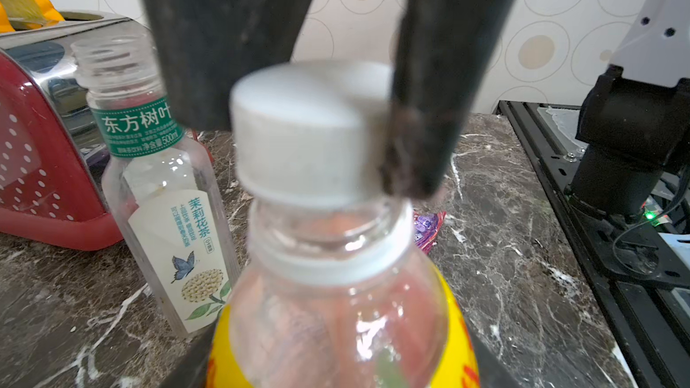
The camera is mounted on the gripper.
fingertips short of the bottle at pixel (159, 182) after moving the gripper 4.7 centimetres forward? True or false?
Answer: true
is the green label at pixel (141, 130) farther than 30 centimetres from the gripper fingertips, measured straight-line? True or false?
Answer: false
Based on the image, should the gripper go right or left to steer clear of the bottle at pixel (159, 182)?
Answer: right
